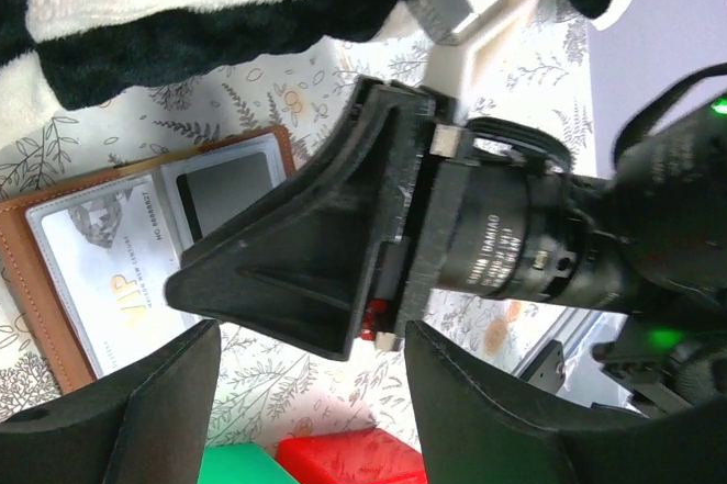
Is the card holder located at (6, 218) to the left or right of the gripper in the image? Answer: left
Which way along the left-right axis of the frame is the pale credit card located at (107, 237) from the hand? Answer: left
